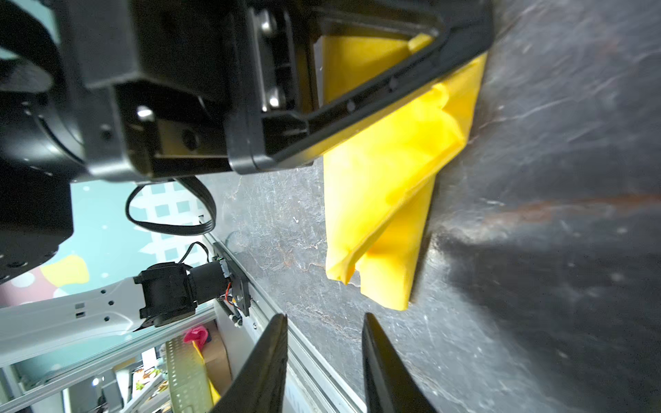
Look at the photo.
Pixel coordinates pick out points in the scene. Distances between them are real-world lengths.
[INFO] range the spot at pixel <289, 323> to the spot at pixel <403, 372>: 9in.
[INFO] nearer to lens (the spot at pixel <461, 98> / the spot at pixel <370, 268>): The spot at pixel <461, 98>.
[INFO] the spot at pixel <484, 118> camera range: 3in.
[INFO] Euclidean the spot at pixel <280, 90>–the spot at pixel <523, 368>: 5in.
